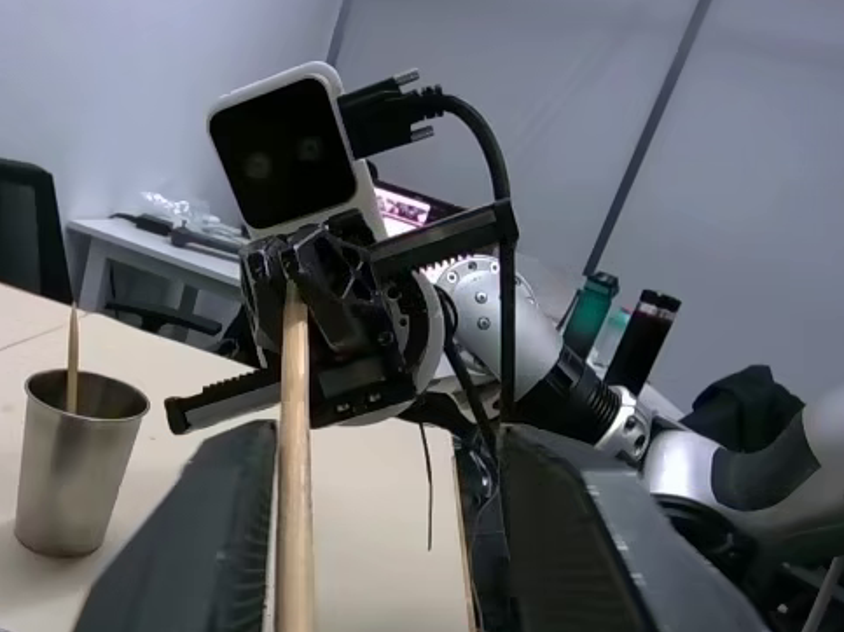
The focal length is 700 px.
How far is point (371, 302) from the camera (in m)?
0.20
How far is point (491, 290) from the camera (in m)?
0.33
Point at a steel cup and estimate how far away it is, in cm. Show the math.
Location: (77, 463)
Edge pixels: (74, 556), (90, 373)
Size in the image = √((90 - 74)² + (556 - 373)²) = 184 px
Actual size ≈ 9.9 cm
Depth = focal length × actual size / size in the image = 700 × 9.9 / 184 = 37.7 cm
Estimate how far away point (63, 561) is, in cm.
36.3
